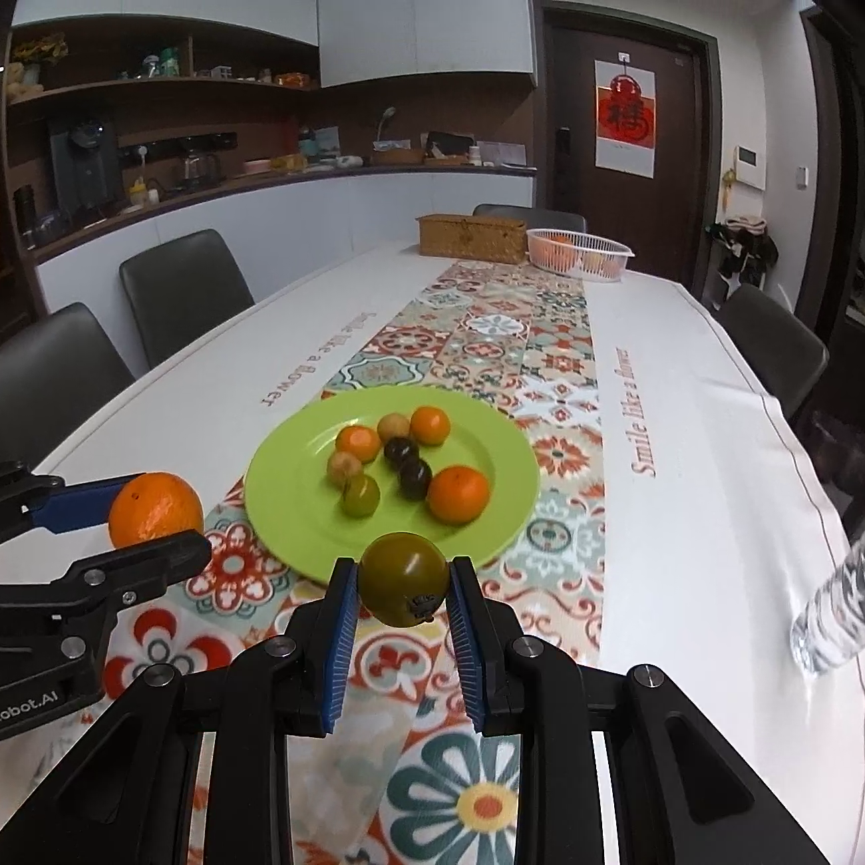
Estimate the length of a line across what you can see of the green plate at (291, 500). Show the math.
Real size ≈ 21.6 cm
Edges: (245, 497), (536, 463)
Size in the image = √((536 - 245)² + (497 - 463)²) = 293 px
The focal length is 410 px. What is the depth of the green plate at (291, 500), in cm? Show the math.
Depth = focal length · real size / size in the image = 410 · 21.6 / 293 = 30.2 cm
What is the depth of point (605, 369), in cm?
45.5
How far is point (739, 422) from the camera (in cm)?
36.9
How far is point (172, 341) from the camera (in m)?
0.917
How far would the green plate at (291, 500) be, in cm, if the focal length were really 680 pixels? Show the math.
Depth = focal length · real size / size in the image = 680 · 21.6 / 293 = 50.1 cm
